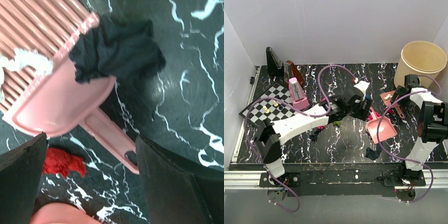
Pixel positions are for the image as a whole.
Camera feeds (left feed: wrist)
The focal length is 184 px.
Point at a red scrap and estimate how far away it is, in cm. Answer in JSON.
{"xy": [61, 163], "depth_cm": 17.5}
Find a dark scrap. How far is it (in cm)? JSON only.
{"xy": [120, 49], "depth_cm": 11.7}
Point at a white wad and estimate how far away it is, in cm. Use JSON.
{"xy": [12, 68], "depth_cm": 13.4}
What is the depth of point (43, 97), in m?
0.158
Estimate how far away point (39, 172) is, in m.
0.128
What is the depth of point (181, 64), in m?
0.139
